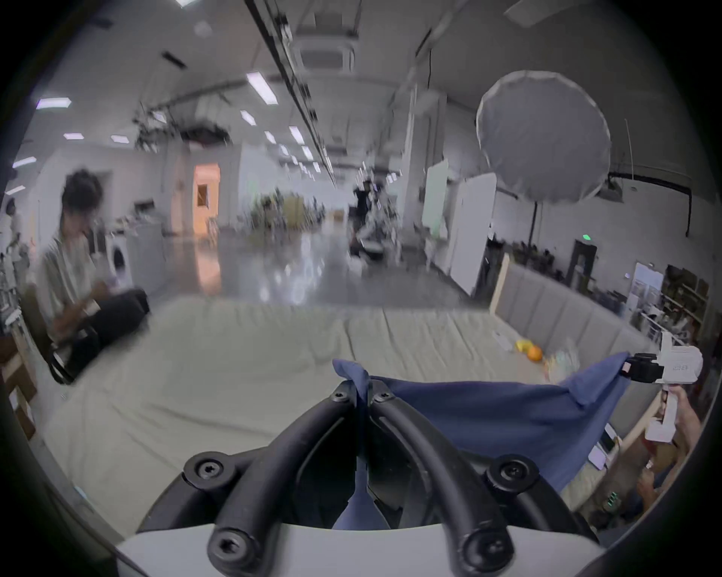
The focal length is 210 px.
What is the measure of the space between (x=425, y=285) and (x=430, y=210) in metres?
1.79

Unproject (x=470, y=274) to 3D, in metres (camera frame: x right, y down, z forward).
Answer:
(1.622, -0.216, 2.925)

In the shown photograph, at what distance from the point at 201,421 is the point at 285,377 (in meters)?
0.30

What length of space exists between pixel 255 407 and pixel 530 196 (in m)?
1.73

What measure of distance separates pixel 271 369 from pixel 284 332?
239mm

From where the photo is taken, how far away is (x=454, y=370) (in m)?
0.74

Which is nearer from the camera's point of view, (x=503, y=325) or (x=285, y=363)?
(x=285, y=363)

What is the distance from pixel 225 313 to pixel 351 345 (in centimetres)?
65.7

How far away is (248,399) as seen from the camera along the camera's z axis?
518 mm

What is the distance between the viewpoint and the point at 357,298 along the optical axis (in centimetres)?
263.1

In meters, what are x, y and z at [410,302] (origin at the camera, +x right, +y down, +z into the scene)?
(0.608, 0.167, 2.639)

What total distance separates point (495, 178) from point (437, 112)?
4797mm

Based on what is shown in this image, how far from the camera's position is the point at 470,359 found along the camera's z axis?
81.4 cm

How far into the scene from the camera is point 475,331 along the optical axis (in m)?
1.03

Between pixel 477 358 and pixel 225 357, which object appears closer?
pixel 225 357

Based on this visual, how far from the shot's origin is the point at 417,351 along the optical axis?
2.801 ft

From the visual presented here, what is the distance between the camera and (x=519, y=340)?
931mm

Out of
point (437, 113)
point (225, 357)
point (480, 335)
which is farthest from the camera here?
point (437, 113)

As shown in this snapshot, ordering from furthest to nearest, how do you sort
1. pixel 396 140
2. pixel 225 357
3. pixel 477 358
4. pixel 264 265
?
pixel 396 140
pixel 264 265
pixel 477 358
pixel 225 357

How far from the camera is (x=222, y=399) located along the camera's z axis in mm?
490

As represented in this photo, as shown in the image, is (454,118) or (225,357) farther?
(454,118)

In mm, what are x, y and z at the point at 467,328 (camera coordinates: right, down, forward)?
(583, 213, 1072)

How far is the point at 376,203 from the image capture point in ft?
12.92
